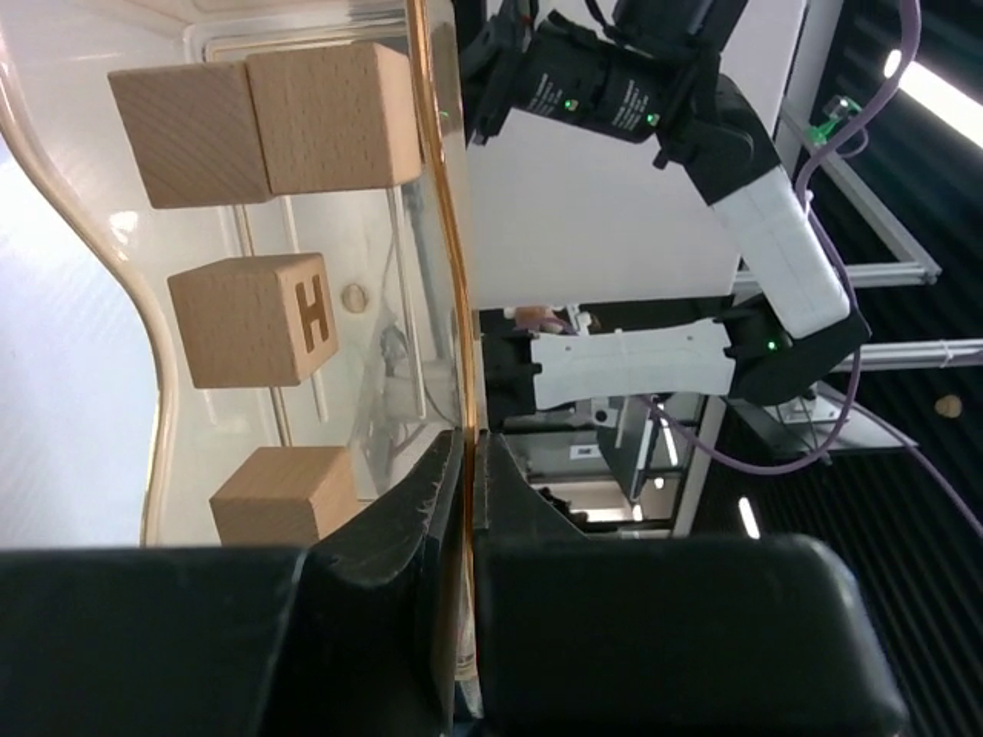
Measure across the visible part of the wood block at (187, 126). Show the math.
Physical size: about 3.2 cm
Edge pixels: (175, 66), (203, 205)
Size in the image = sqrt((203 - 175)^2 + (205 - 66)^2) = 142 px
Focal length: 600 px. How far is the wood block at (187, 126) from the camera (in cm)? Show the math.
Distance from the camera = focal length * physical size / size in the image = 600 * 3.2 / 142 = 13.5 cm
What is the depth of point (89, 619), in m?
0.032
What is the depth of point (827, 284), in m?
0.507
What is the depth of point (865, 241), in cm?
281.0
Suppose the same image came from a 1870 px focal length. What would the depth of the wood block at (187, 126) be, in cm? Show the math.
Distance from the camera = focal length * physical size / size in the image = 1870 * 3.2 / 142 = 42.1 cm
